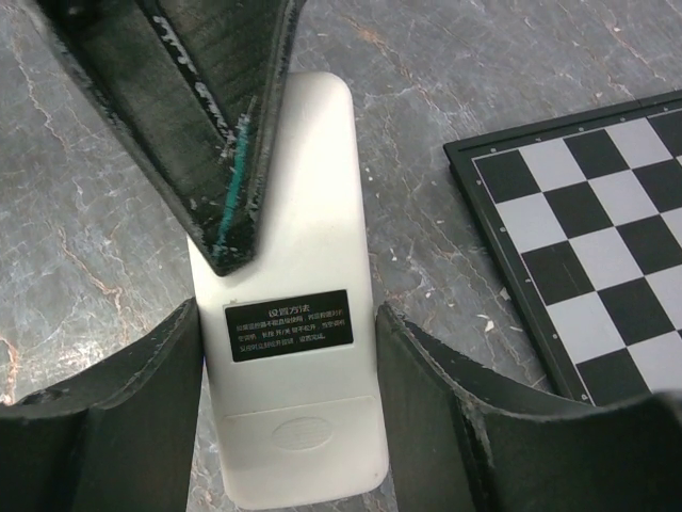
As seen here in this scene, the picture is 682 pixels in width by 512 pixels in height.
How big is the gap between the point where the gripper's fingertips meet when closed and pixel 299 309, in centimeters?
1.0

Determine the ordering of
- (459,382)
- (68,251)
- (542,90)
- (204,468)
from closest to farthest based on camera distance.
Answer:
(459,382) < (204,468) < (68,251) < (542,90)

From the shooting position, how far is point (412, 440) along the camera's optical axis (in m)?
0.100

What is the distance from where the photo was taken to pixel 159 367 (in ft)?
0.289

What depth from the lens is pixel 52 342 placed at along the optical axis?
254 millimetres

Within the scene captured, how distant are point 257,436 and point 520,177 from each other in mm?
255

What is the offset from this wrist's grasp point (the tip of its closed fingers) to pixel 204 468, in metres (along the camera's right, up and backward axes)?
(-0.059, -0.099, -0.095)

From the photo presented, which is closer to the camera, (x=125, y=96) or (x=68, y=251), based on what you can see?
(x=125, y=96)

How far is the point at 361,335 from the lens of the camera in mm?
143

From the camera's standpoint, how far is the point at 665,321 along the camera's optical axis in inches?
11.62

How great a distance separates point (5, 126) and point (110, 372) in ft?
1.018

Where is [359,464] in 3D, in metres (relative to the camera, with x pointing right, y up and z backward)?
(0.006, -0.066, -0.147)

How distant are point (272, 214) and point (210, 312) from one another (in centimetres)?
3.4

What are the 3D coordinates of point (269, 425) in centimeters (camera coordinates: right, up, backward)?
(-2.3, -5.3, -14.1)

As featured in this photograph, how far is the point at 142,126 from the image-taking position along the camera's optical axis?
4.50 inches

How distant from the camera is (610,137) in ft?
1.130

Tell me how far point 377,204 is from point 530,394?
9.77 inches

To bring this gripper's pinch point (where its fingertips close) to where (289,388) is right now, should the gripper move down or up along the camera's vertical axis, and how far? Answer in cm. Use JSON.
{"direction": "down", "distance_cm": 2.4}

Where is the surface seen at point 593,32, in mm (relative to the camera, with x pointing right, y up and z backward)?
(214, 191, -413)

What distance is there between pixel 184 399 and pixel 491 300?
23.9 cm

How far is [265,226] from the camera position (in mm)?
136

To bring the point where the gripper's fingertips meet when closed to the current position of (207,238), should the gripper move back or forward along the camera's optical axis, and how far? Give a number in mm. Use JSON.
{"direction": "back", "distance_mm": 22}

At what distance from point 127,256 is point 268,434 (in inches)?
7.33

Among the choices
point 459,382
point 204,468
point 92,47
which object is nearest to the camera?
point 459,382

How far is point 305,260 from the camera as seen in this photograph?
13.8cm

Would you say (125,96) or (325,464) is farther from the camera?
(325,464)

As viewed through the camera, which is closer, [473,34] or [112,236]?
[112,236]
